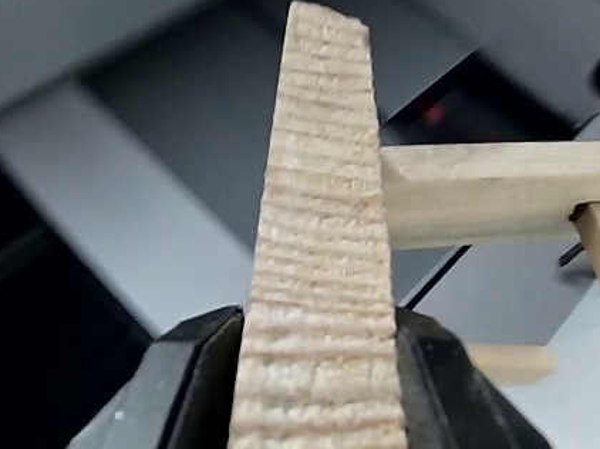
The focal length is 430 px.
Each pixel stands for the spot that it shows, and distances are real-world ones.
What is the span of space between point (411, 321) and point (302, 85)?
73 mm

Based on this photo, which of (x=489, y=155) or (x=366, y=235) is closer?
(x=366, y=235)

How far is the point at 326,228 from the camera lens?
0.301 feet

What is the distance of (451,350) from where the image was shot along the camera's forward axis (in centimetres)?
6.7

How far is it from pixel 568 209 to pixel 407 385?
10.6 centimetres

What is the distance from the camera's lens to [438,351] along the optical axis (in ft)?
0.217

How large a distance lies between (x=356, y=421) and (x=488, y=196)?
9.1 centimetres

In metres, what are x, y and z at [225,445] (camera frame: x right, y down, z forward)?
(-0.012, 0.035, 0.064)

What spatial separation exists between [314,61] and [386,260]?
0.222 ft

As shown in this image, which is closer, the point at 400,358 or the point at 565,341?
the point at 400,358

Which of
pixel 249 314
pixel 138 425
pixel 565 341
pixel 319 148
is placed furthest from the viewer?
pixel 565 341

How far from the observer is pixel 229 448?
0.062 metres

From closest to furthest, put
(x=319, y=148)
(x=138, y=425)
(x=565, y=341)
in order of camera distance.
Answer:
1. (x=138, y=425)
2. (x=319, y=148)
3. (x=565, y=341)

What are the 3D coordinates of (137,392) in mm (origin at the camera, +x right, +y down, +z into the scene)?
(-23, 24, 59)

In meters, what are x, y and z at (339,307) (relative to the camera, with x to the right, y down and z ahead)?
(0.007, 0.015, 0.079)

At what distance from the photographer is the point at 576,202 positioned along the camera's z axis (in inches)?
5.45

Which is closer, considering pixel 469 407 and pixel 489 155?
pixel 469 407

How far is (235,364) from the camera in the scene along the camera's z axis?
2.86 inches

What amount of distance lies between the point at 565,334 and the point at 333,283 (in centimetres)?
75.7

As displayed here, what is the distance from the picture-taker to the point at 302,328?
7.5 cm

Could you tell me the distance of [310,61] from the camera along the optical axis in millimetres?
128

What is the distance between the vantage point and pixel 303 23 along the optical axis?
0.462 feet
